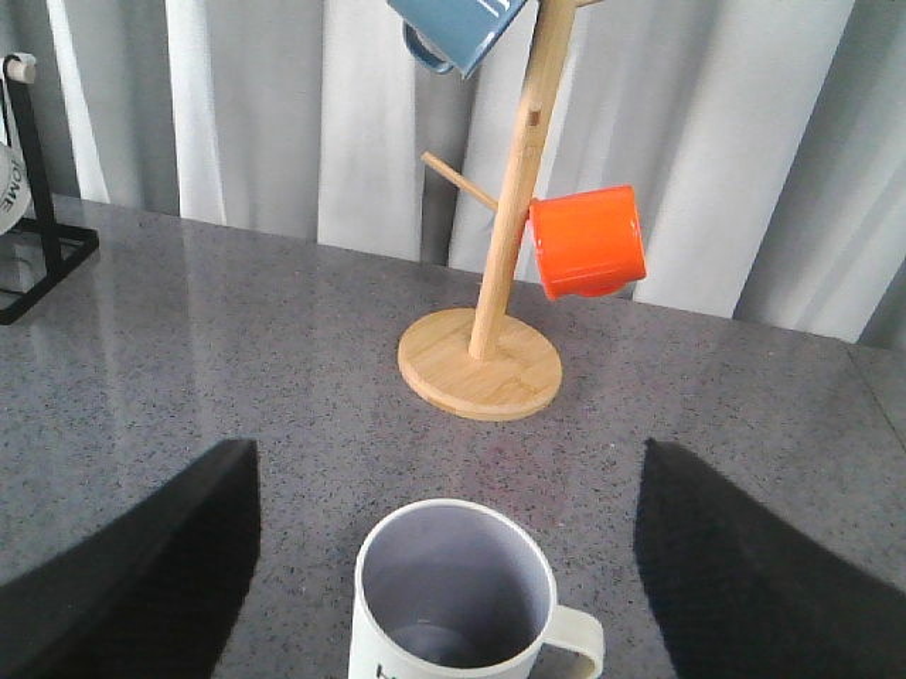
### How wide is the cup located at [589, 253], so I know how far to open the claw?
~0.068 meters

